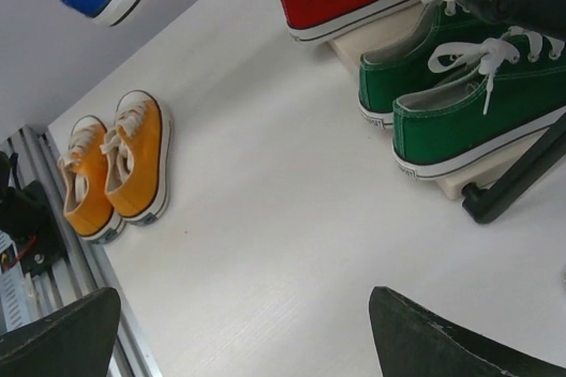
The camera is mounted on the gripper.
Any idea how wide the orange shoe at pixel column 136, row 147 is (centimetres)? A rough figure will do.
To grasp the orange shoe at pixel column 136, row 147, the gripper must open about 8 cm.

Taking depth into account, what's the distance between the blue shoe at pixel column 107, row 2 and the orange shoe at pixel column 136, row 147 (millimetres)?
Measured in 3D, the distance from the blue shoe at pixel column 107, row 2 to the orange shoe at pixel column 136, row 147 is 214 mm.

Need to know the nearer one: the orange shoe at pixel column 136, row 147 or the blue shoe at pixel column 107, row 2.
Between the orange shoe at pixel column 136, row 147 and the blue shoe at pixel column 107, row 2, the one closer to the camera is the blue shoe.

